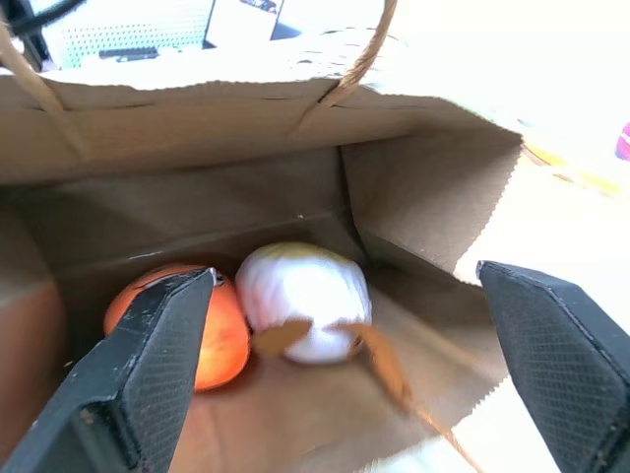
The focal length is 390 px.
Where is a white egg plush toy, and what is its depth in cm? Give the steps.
Location: (287, 281)
Endpoints: (241, 303), (370, 303)
Apparent size = 370 - 241 = 129 px
True size ≈ 6.9 cm
Distance from the camera = focal length · true size / apparent size = 390 · 6.9 / 129 = 20.9 cm
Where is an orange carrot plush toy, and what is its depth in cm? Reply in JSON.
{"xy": [223, 354], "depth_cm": 18.6}
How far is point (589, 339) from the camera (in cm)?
6.3
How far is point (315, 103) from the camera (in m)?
0.102
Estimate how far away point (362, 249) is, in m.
0.275
